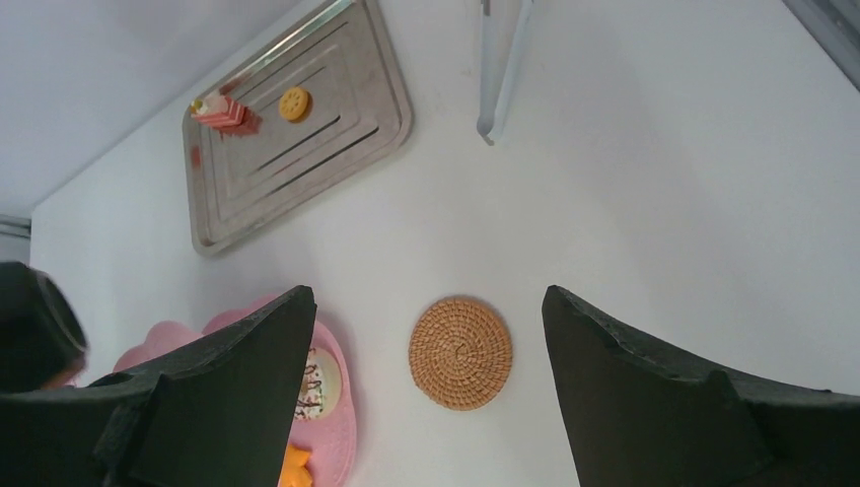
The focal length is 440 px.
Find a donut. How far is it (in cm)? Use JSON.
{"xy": [320, 379], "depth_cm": 40.9}
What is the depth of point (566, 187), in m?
0.386
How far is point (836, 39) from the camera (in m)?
0.323
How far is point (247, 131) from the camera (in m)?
0.597
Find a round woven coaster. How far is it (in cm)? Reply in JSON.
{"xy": [460, 355], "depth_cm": 39.0}
